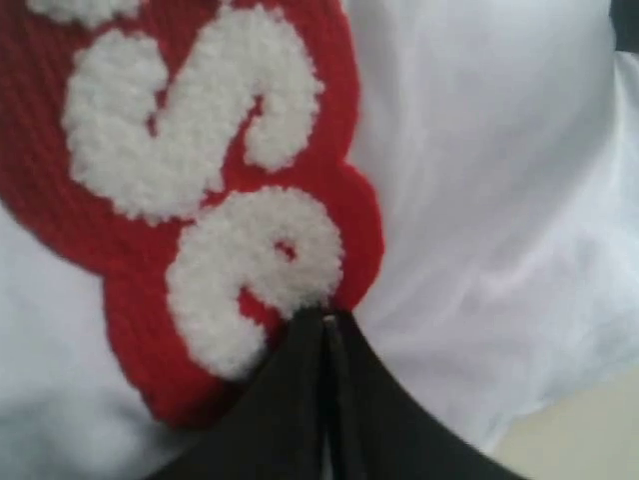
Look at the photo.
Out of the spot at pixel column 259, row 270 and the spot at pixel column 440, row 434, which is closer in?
the spot at pixel column 440, row 434
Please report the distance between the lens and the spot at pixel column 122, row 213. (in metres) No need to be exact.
0.08 metres
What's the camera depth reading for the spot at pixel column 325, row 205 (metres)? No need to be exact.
0.10 metres
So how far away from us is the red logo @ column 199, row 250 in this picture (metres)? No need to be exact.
0.09 metres
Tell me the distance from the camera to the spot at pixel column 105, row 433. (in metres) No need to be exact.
0.09 metres
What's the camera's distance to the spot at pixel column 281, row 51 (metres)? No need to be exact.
0.09 metres
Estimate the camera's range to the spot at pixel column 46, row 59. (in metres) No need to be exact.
0.07 metres
